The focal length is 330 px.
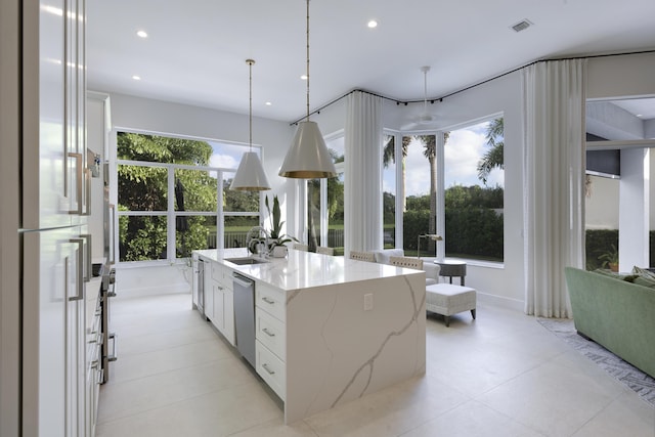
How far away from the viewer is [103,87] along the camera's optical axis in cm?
511

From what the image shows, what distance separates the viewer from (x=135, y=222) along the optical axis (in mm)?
5680

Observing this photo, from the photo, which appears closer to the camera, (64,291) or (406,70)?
(64,291)

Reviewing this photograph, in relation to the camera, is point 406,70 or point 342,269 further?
point 406,70

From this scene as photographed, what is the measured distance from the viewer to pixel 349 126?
540cm

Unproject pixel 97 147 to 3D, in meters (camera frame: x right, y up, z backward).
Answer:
(-2.42, 0.74, -3.46)

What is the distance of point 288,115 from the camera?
666 cm

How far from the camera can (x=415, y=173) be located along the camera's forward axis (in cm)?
603

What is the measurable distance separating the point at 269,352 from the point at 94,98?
3298 millimetres

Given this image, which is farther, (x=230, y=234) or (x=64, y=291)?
(x=230, y=234)

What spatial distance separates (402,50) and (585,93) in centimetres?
242

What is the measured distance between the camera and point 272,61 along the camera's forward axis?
4.38 m

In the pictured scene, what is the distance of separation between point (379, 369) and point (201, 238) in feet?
15.8

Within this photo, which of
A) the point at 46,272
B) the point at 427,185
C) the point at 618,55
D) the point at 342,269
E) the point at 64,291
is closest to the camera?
the point at 46,272

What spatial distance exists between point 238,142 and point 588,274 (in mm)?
5823

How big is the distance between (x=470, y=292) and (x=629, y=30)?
3391 mm

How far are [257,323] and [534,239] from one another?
12.3 ft

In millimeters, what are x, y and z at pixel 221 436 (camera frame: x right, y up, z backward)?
(-635, -1307, -1972)

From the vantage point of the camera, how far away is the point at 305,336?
211 centimetres

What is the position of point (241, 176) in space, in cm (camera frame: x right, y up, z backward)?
(-106, 51, -403)

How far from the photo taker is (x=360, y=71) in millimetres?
4668

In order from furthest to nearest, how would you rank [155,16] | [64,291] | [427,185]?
[427,185] > [155,16] > [64,291]

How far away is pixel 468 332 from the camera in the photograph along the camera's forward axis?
12.2ft
